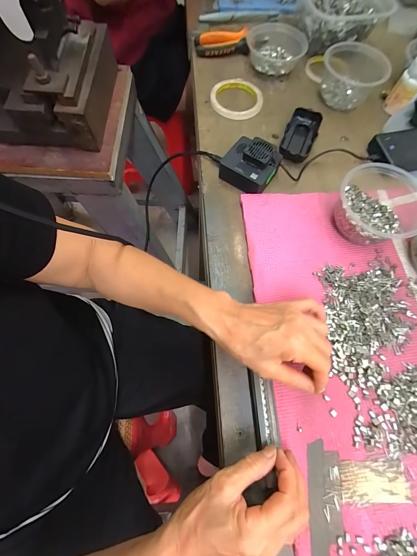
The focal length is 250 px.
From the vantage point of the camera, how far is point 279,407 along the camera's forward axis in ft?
0.98

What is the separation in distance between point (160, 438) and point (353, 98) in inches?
37.92

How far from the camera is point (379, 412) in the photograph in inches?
11.67

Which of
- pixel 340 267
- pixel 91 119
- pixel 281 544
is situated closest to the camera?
pixel 281 544

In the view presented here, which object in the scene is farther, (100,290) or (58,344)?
(100,290)

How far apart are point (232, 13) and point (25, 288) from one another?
2.272ft

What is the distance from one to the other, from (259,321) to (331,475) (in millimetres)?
192

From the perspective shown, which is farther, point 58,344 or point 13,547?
point 13,547

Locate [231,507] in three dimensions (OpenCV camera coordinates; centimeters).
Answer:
(2.0, 20.0, 22.1)

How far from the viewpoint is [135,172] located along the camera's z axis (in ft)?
3.51

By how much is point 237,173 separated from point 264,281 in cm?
17.3

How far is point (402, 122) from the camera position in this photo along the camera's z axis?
470 mm

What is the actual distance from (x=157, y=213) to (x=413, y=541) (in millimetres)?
1186

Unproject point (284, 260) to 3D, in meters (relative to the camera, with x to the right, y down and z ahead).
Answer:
(0.109, -0.026, 0.366)

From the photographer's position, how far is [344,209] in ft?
1.14

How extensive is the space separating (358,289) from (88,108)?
0.58 meters

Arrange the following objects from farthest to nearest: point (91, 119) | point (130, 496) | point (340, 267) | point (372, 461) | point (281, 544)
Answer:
point (91, 119), point (130, 496), point (340, 267), point (372, 461), point (281, 544)

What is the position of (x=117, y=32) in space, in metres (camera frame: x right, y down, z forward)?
(-0.221, -0.597, 0.617)

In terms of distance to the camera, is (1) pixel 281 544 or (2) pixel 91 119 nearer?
(1) pixel 281 544

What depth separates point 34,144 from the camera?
45.9cm

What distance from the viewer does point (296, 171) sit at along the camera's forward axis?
0.43 meters

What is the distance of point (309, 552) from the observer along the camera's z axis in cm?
25.2

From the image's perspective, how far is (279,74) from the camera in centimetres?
49.4
